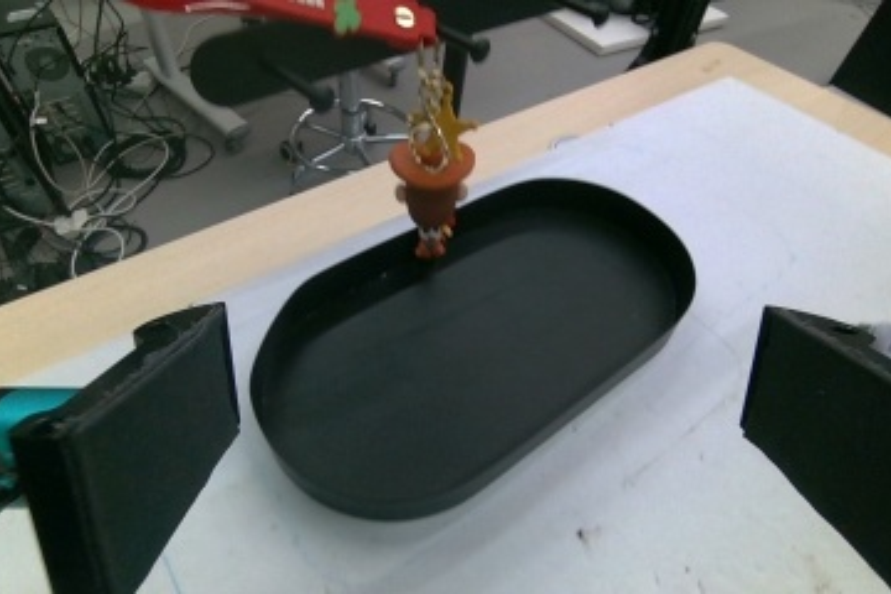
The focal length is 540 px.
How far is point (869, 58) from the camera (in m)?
1.72
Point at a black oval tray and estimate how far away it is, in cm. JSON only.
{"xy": [429, 362], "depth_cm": 32.8}
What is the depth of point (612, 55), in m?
1.98
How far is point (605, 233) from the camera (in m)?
0.41
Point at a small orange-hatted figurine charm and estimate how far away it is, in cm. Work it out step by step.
Pixel: (429, 159)
Opposite edges: (395, 147), (471, 168)
Size in pixels = √((471 − 395)² + (168 − 147)²) = 79 px
True size ≈ 3.9 cm
Distance = focal length × true size / size in pixels = 540 × 3.9 / 79 = 26.7 cm
